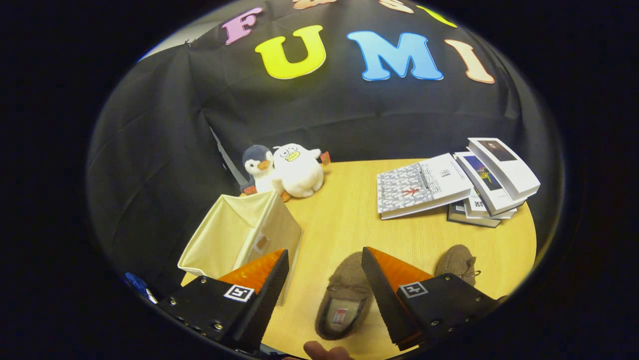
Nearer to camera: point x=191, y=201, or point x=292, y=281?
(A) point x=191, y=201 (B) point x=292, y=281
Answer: (B) point x=292, y=281
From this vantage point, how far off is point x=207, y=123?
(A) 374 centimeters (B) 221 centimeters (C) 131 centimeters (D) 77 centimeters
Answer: (D) 77 centimeters
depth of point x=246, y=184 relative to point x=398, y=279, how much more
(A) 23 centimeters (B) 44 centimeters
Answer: (B) 44 centimeters
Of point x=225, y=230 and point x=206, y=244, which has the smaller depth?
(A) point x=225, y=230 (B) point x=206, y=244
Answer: (B) point x=206, y=244
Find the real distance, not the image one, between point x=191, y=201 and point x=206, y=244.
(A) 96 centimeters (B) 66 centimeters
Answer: (B) 66 centimeters
